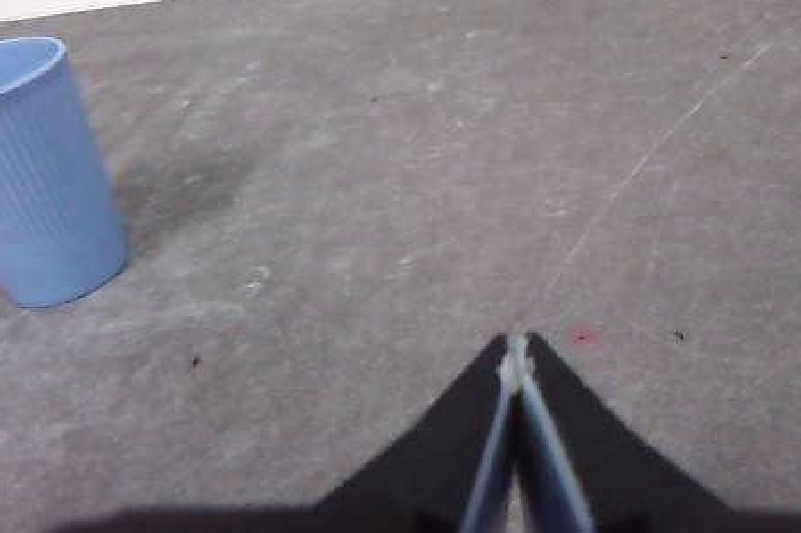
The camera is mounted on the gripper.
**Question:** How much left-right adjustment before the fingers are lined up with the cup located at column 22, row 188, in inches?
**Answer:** Left 8.2 in

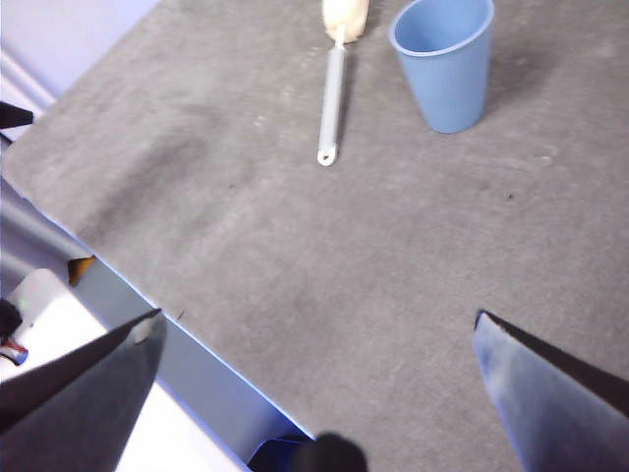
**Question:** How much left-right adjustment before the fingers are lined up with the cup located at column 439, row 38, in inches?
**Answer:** Right 4.3 in

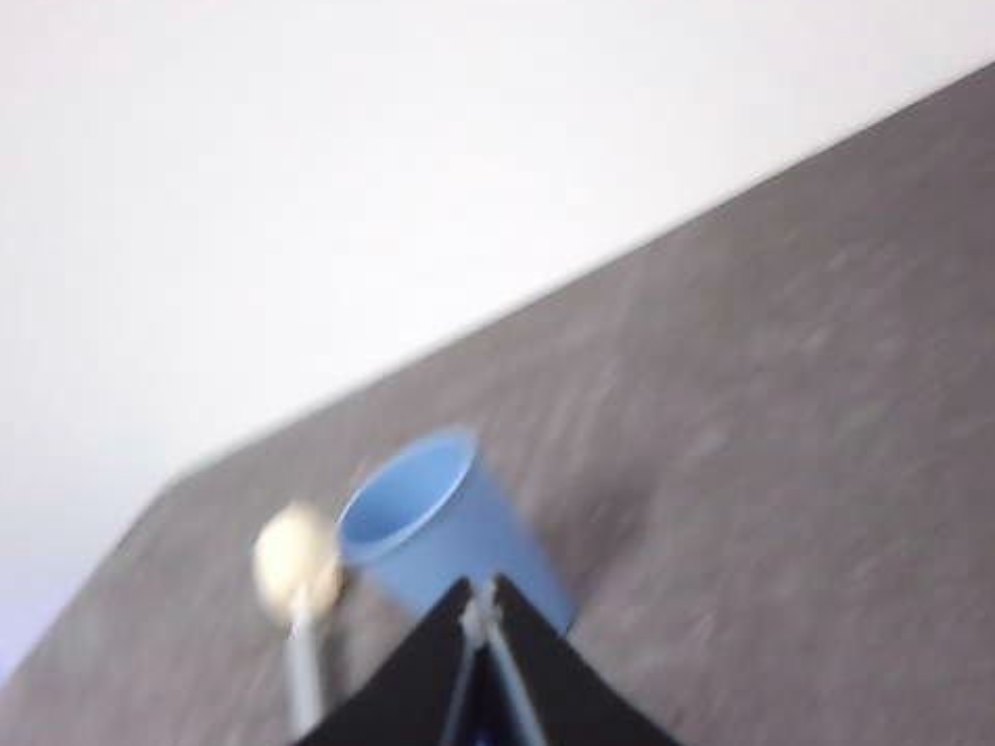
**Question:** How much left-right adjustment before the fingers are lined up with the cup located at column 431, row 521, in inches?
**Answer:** Left 0.9 in

